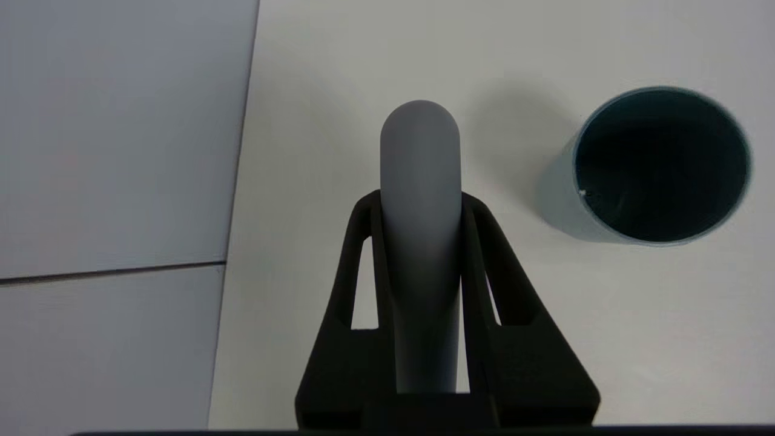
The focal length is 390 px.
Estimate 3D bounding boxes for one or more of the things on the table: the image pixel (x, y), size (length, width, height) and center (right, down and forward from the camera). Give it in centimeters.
teal plastic cup: [658, 166]; [7.4, 6.9, 10.7]; [13.0, -2.0, 22.2] cm

